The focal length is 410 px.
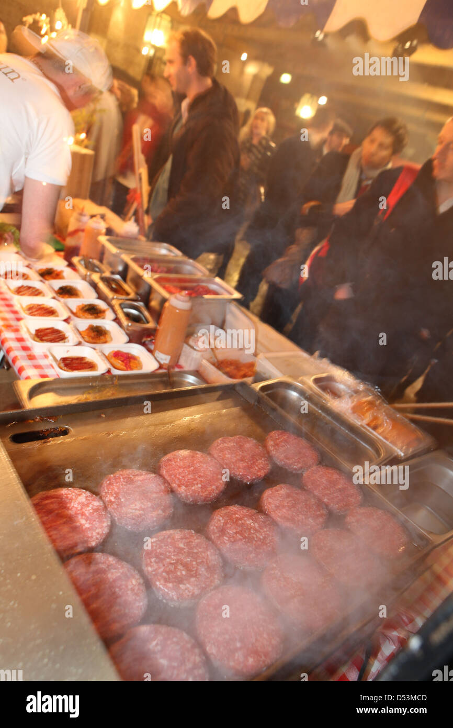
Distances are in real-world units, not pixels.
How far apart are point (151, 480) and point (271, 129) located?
6791 millimetres

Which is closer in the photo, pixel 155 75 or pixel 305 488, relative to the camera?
pixel 305 488

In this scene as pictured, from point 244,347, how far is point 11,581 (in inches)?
85.8

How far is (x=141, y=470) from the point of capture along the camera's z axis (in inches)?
70.2

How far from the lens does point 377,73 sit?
5.43m

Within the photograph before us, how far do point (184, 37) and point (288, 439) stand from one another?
16.6 ft

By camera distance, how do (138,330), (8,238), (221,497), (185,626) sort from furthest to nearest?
(8,238), (138,330), (221,497), (185,626)

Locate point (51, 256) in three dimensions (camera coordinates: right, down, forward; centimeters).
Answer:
(-156, -95, 363)

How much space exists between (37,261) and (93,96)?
1.35 meters

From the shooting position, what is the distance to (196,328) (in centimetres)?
317

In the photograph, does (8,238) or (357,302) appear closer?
(8,238)

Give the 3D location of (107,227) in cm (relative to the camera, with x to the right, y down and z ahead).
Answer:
(-122, -140, 419)

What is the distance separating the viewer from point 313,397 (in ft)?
8.21

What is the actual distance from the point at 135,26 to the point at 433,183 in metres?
6.29

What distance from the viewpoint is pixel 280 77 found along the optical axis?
6.52 meters

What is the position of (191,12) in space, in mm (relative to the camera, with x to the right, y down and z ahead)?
(-532, -5367, 6246)

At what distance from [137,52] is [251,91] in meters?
2.22

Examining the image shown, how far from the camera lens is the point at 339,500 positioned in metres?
1.98

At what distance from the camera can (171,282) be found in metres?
3.39

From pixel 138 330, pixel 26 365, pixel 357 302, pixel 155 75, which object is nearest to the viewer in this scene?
pixel 26 365

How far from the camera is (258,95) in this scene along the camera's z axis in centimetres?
686

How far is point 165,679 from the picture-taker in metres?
1.17

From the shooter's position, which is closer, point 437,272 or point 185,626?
point 185,626
